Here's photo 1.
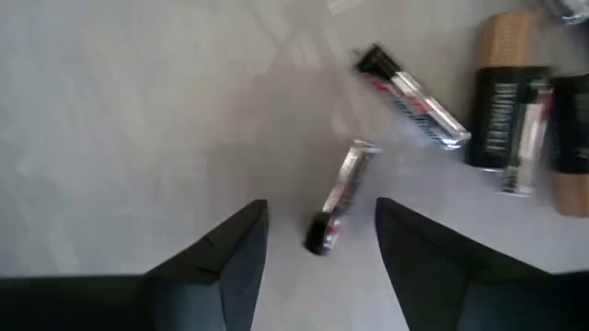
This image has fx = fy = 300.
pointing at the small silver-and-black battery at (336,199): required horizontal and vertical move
Right 0.5 centimeters and up 0.7 centimeters.
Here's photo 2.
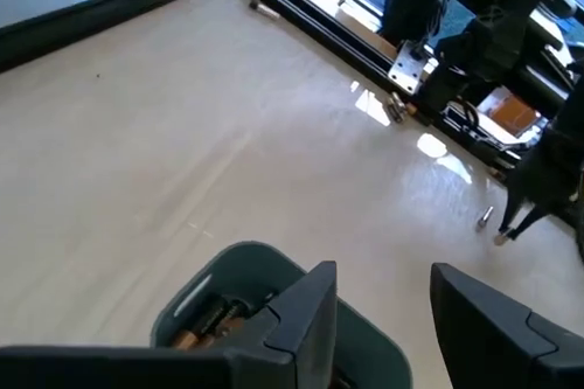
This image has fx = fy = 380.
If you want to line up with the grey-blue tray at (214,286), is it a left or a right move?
Left.
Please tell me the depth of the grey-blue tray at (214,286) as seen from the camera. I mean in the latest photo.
About 25.2 centimeters.
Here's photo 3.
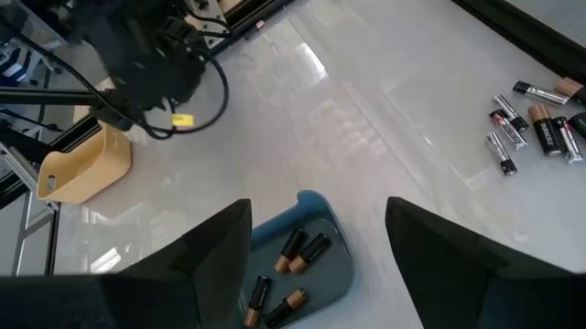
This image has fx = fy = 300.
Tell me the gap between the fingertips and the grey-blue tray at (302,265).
About 21.2 centimeters.
